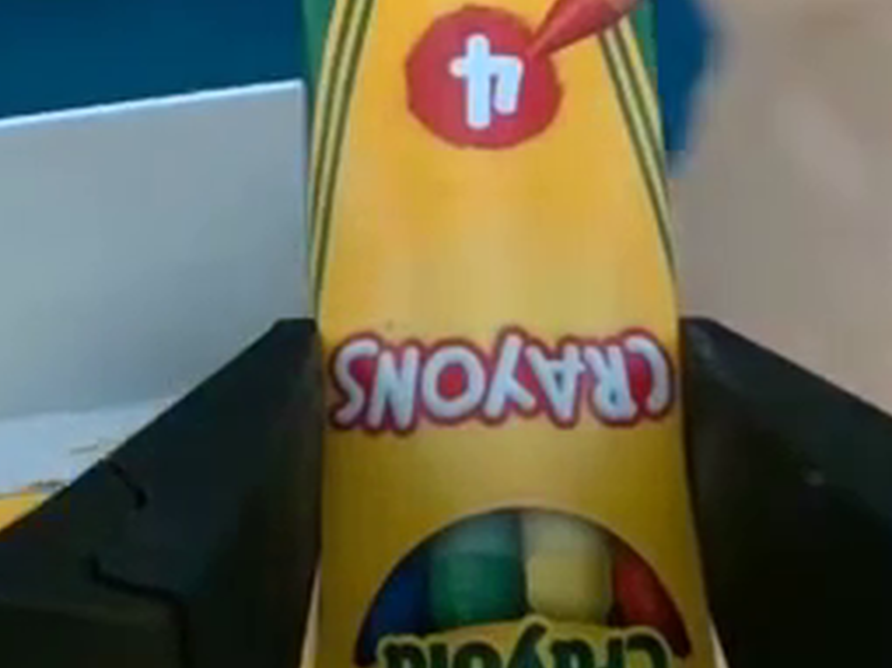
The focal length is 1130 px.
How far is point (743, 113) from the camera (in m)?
0.284
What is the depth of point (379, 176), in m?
0.098
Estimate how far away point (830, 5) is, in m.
0.309
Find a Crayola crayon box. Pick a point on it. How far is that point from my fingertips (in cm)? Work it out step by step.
Where the fingertips would meet: at (493, 362), depth ≈ 10.9 cm
Crayola crayon box: at (512, 631), depth ≈ 8.5 cm
Forward = object depth − fingertip depth = 8.5 − 10.9 = -2.4 cm
Right of the fingertips ≈ -0.1 cm
Down from the fingertips ≈ 1.6 cm
Total distance = √(forward² + right² + down²) = √((-2.4)² + (-0.1)² + 1.6²) = 2.9 cm
